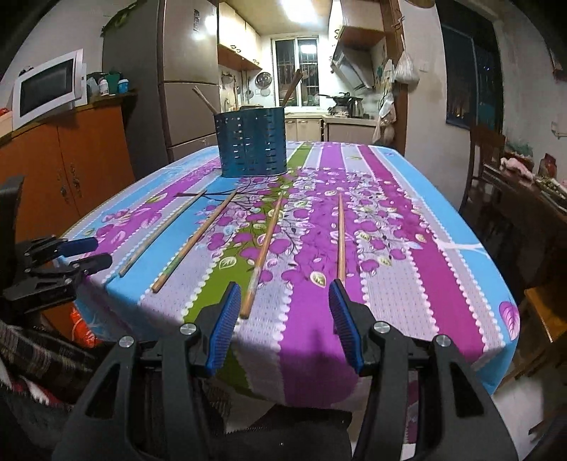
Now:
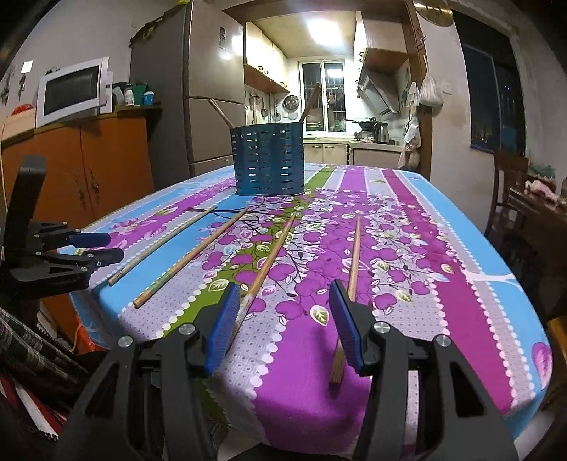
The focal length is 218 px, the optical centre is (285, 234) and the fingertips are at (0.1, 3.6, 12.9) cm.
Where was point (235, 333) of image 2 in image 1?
[252, 301]
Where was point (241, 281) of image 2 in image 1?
[246, 257]
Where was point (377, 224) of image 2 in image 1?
[357, 200]
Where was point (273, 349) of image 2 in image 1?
[286, 309]
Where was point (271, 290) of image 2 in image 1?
[274, 262]
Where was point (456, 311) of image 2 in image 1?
[430, 273]
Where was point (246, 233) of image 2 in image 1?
[241, 214]
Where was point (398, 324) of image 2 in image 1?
[382, 283]
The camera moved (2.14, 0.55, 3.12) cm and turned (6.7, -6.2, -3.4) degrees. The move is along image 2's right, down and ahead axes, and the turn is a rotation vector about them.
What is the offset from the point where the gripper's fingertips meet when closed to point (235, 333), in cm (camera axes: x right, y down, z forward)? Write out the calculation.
Match in image 1: (252, 301)
Lens distortion: too large to triangulate
Estimated depth ≈ 13.6 cm
Right of the camera ≈ -3.4 cm
Down from the camera ≈ 6.8 cm
From the fingertips = (right, down, depth) - fingertips = (-3.4, 6.8, 13.6) - (0.1, 3.6, 12.9) = (-3.5, 3.2, 0.7) cm
Would the fingertips close on that exact spot? no
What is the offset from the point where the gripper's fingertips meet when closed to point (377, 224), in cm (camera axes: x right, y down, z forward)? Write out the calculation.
Match in image 1: (357, 200)
Lens distortion: small
Corrected for the turn = (357, 200) rotated by (-6.7, 6.2, 3.4) degrees = (385, 230)
Parallax in x = 385 - 377 = 8 px, too small to triangulate
Estimated depth ≈ 28.1 cm
Right of the camera ≈ 12.8 cm
Down from the camera ≈ -1.3 cm
From the fingertips = (right, down, depth) - fingertips = (12.8, -1.3, 28.1) - (0.1, 3.6, 12.9) = (12.7, -4.9, 15.2) cm
Would the fingertips close on that exact spot? no
